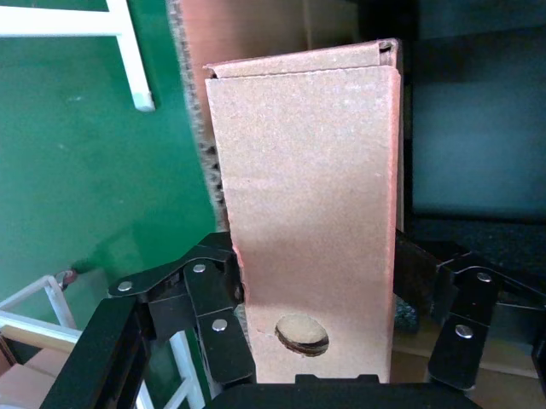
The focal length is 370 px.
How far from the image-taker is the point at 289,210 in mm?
125

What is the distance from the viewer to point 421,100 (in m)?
0.331

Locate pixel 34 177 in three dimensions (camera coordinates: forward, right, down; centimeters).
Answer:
(173.1, -109.1, -12.3)

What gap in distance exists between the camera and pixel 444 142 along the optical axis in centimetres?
33.8

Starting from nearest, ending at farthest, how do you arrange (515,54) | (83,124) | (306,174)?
1. (306,174)
2. (515,54)
3. (83,124)

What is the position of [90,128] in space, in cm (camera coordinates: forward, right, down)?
(145.7, -70.2, -29.5)

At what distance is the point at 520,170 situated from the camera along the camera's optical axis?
319 millimetres

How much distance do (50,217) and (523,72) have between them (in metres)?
2.001

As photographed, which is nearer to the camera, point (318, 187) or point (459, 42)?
point (318, 187)

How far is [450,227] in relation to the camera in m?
0.358

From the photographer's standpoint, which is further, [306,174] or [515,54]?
[515,54]

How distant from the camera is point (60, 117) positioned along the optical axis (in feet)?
4.919

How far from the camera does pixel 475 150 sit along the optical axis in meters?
0.328

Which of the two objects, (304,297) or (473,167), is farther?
(473,167)

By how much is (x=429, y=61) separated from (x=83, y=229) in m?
1.791

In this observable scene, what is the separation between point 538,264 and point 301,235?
0.821 ft

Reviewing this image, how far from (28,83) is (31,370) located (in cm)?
106.9

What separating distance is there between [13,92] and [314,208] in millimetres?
1846

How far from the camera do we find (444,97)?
1.055 feet

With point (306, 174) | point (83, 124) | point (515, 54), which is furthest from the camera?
point (83, 124)

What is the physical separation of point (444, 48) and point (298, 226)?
0.263m

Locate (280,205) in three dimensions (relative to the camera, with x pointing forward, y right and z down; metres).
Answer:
(0.125, 0.003, 0.000)

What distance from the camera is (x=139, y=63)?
1.219 metres
